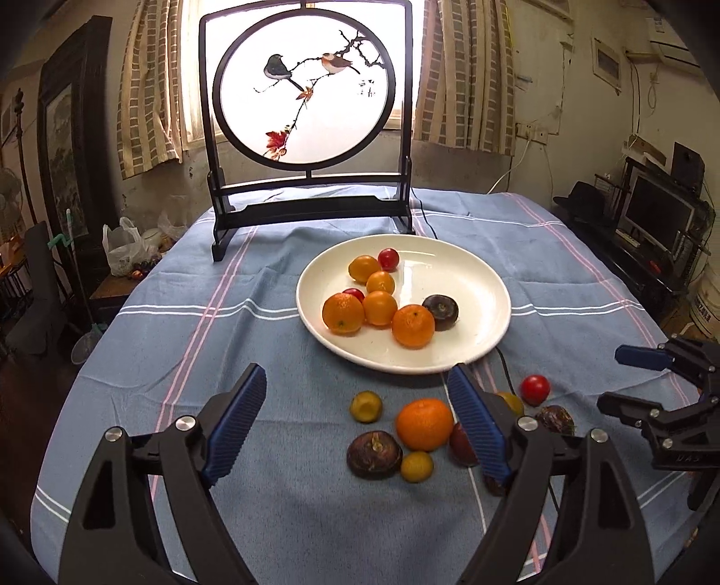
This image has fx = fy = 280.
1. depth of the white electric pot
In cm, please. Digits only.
White electric pot not visible
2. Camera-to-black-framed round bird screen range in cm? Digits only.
36.5
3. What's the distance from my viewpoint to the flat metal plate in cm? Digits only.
Not in view
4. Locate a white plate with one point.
(477, 288)
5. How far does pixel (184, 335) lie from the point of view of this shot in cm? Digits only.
29.1
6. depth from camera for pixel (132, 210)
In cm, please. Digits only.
107.2
